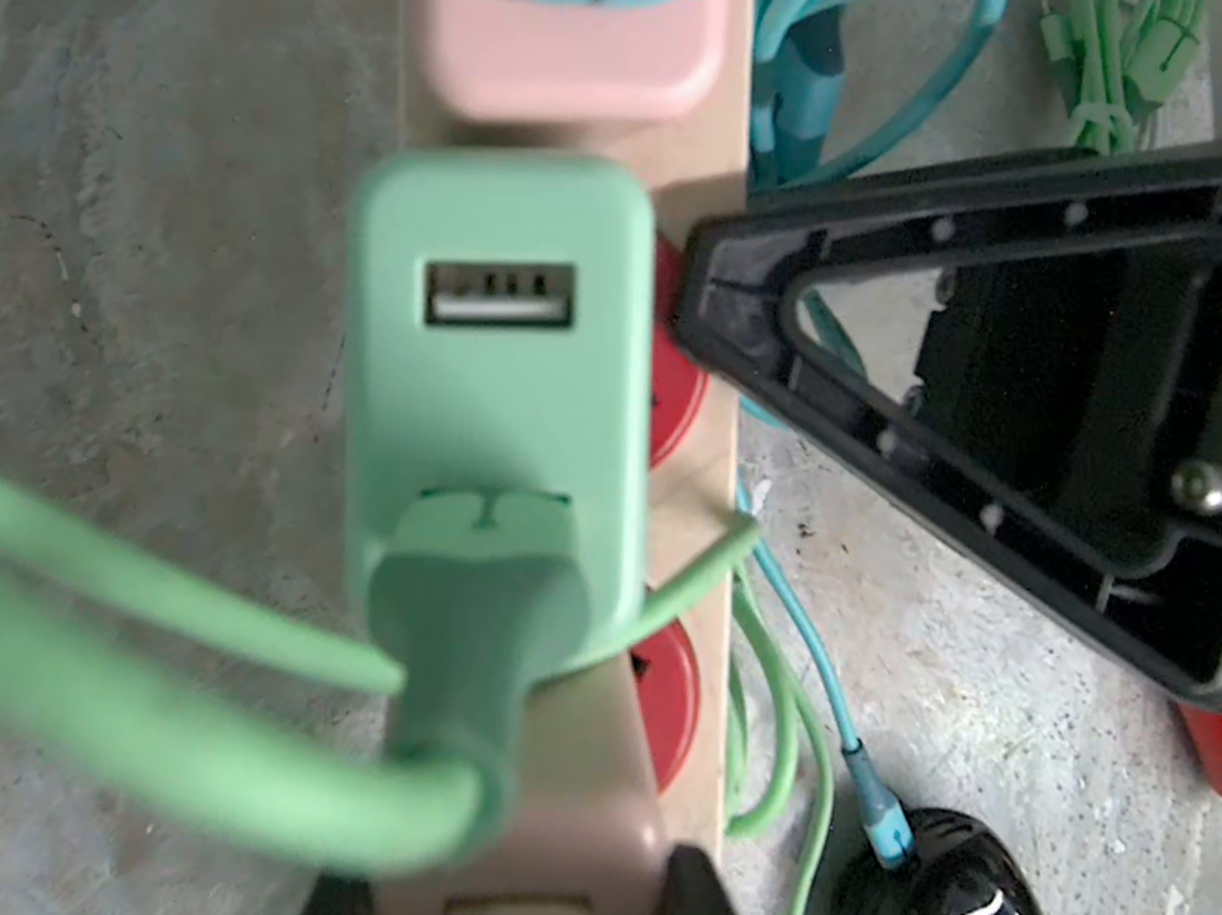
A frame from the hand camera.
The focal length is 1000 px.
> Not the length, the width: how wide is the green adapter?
roughly 1.1 in
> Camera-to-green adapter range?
roughly 3.5 in
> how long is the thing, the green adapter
roughly 2.0 in
